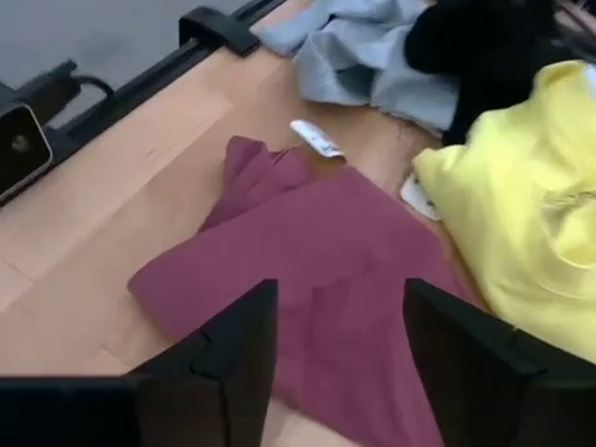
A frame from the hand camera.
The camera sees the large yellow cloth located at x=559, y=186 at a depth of 242 millimetres.
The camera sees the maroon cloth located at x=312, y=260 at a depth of 204 millimetres.
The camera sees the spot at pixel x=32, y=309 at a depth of 191 millimetres.
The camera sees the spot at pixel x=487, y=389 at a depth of 66 millimetres.
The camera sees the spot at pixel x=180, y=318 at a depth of 181 millimetres.
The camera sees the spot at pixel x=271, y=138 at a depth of 284 millimetres.
